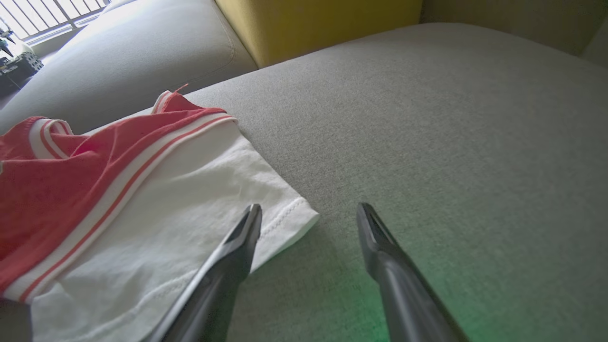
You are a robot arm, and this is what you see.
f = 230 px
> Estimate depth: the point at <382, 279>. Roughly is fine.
3 in
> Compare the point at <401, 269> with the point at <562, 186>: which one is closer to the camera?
the point at <401, 269>
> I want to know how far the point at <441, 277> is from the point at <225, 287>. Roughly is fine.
4 in
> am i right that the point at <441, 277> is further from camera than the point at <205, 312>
yes
